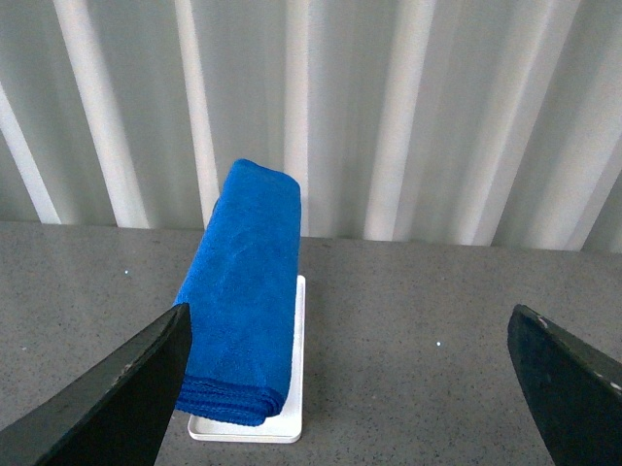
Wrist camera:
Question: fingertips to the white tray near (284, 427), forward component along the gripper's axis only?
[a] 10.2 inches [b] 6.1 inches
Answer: [b] 6.1 inches

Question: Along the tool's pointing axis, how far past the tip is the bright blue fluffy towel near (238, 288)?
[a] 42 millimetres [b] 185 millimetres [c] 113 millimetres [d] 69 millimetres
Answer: [b] 185 millimetres

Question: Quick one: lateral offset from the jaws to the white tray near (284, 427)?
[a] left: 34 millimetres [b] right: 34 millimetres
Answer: [a] left: 34 millimetres

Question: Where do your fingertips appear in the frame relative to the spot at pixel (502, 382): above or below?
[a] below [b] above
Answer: [b] above

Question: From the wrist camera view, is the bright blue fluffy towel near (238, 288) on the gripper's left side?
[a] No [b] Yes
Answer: [b] Yes

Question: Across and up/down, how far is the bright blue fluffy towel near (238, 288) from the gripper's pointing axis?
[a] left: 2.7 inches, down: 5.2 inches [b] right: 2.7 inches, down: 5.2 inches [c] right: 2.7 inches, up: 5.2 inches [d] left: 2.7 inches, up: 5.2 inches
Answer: [a] left: 2.7 inches, down: 5.2 inches

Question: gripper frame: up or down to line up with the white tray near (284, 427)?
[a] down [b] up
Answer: [a] down

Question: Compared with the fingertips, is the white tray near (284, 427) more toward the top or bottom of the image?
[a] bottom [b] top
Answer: [a] bottom

